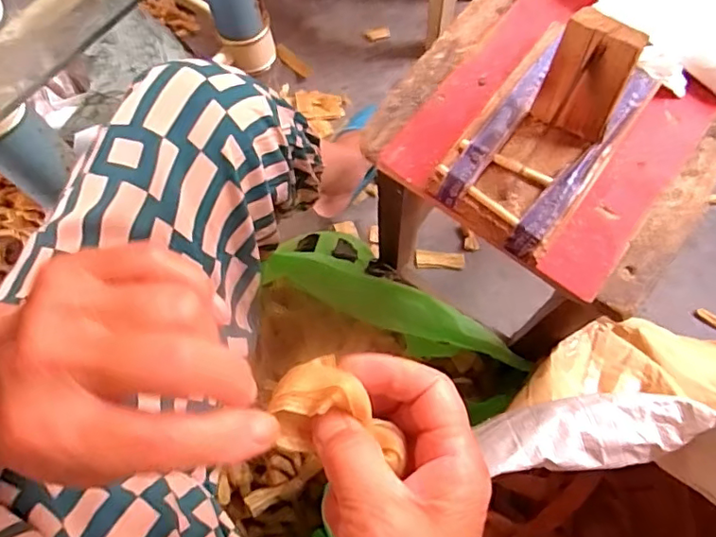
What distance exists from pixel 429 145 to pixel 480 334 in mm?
247

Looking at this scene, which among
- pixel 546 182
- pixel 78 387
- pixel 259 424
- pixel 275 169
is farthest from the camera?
pixel 275 169

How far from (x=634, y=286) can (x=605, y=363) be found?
15.9 cm

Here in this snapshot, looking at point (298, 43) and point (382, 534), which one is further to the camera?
point (298, 43)

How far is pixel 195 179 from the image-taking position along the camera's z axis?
388mm

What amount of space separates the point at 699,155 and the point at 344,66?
66.8 cm

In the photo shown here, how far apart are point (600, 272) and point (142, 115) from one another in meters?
0.325

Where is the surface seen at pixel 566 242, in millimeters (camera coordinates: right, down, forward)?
(135, -17, 353)

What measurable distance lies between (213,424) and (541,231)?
22.5 cm

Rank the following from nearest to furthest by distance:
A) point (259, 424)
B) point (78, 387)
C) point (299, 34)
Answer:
point (78, 387) → point (259, 424) → point (299, 34)

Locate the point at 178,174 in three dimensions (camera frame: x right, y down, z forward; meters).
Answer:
(-0.124, -0.065, 0.384)

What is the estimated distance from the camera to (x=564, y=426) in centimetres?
37.4

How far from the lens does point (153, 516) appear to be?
0.320 meters

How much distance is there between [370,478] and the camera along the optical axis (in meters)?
0.209

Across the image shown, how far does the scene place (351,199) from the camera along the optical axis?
2.679 feet

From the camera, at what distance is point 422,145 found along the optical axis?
380mm

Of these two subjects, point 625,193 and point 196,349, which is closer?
point 196,349

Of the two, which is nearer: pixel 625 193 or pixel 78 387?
pixel 78 387

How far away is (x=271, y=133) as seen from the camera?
1.443 feet

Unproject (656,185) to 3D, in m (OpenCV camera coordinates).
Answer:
(0.202, -0.056, 0.365)

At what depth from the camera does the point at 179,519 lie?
12.92 inches

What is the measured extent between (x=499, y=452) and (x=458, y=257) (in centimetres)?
45.6

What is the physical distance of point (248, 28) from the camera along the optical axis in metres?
0.751
